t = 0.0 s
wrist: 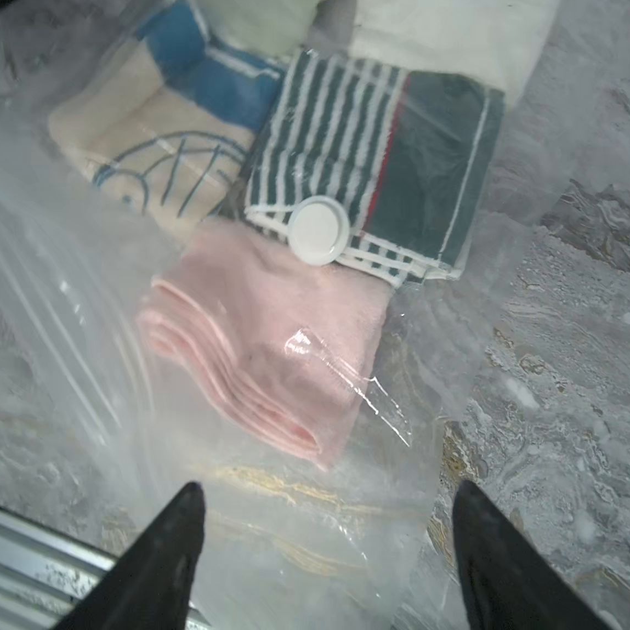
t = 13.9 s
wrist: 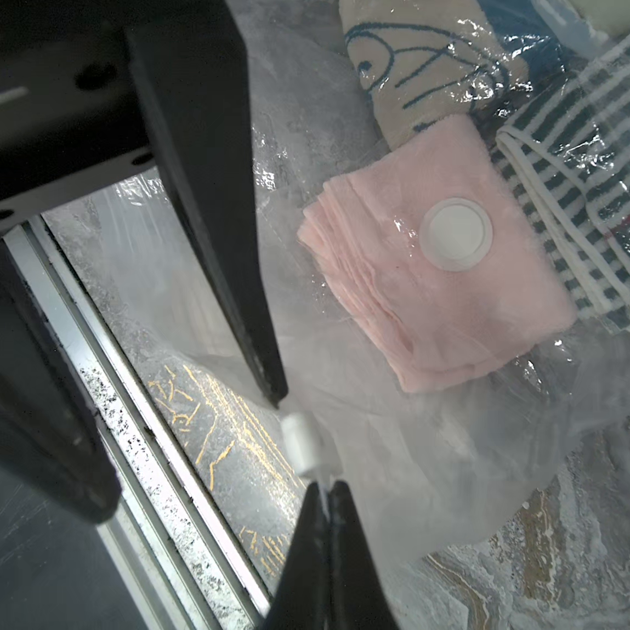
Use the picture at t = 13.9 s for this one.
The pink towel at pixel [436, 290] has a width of 154 millimeters.
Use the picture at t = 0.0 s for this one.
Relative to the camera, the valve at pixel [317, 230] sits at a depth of 330 millimeters.
